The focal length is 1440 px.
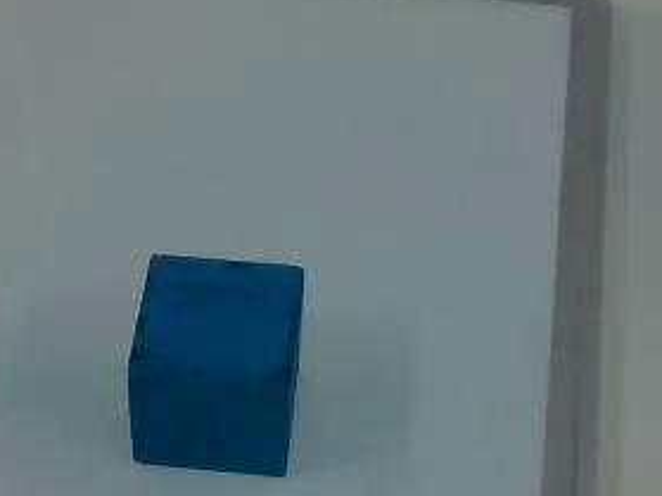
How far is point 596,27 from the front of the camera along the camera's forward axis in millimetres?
642

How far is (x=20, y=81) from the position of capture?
1.985 feet

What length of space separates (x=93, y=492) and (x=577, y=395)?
167 mm

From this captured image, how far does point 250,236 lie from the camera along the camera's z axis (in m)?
0.544

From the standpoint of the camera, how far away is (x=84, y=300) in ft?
1.699

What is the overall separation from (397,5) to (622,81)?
0.103m

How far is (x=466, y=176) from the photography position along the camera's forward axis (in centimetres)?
57.2

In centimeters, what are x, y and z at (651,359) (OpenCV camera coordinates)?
(11.2, 3.9, 51.4)

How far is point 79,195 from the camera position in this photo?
0.557m

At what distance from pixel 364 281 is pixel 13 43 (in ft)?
0.662

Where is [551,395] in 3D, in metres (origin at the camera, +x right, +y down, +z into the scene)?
(0.075, 0.050, 0.496)

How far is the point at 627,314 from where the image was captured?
529 mm

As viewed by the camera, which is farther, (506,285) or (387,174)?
(387,174)

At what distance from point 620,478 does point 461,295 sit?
3.56 inches

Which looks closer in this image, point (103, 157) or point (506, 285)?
point (506, 285)

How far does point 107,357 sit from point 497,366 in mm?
135

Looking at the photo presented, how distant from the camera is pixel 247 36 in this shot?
631 millimetres

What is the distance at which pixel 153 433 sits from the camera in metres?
0.455

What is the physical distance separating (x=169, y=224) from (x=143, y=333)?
114mm

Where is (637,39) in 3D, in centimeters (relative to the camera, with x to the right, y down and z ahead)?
(13.1, -8.9, 64.7)
